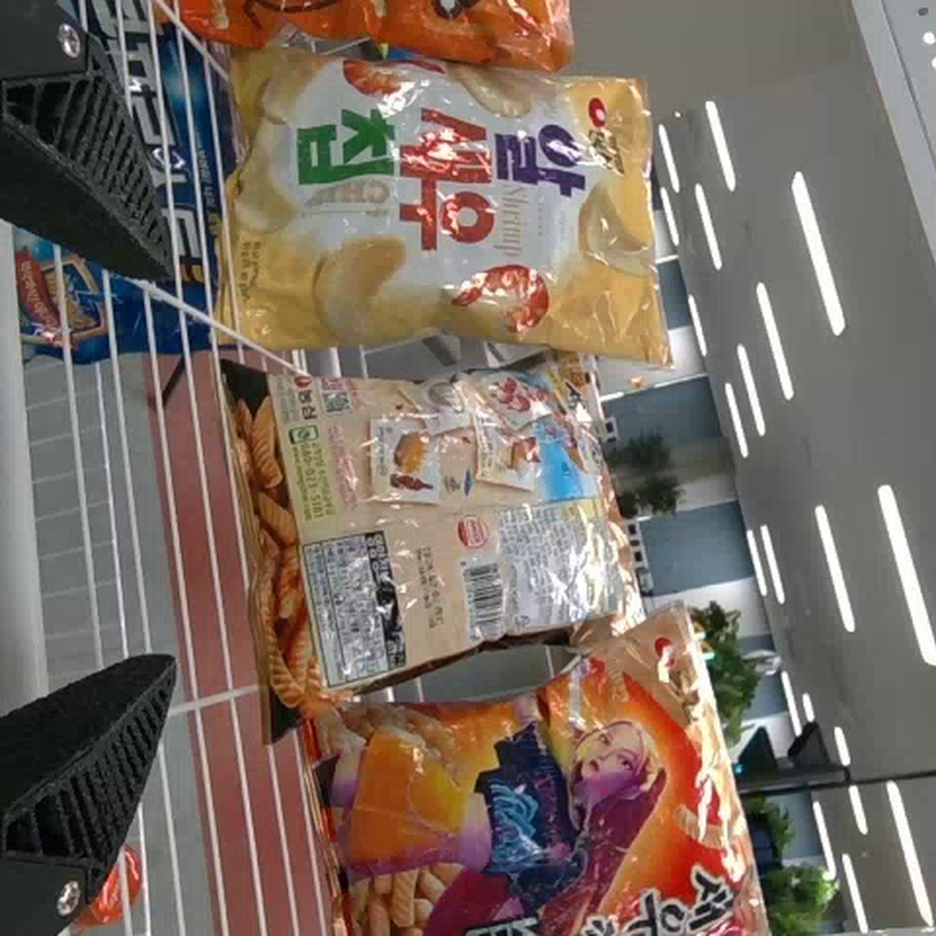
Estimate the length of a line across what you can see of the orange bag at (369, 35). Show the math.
Real span ≈ 19.3 cm
Edge pixels: (205, 35), (570, 35)
Apparent span = 570 - 205 = 365 px
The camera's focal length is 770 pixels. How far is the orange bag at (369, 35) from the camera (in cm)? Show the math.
Depth = focal length · real span / apparent span = 770 · 19.3 / 365 = 40.7 cm
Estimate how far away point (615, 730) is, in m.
0.348
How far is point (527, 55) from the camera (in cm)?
40.6
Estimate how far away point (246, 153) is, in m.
0.387
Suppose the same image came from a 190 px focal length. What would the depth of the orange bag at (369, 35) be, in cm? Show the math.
Depth = focal length · real span / apparent span = 190 · 19.3 / 365 = 10.0 cm
